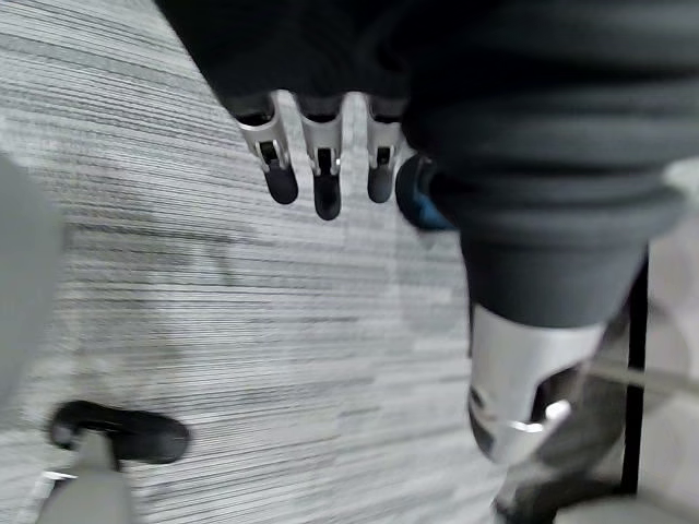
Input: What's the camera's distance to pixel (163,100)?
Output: It's about 493 millimeters away.
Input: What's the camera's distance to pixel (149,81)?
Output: It's about 485 millimeters away.
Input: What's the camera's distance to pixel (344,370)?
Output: It's about 637 millimeters away.
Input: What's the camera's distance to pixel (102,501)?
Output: It's about 299 millimeters away.
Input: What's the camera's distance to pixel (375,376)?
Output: It's about 668 millimeters away.
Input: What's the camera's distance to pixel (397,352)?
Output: It's about 691 millimeters away.
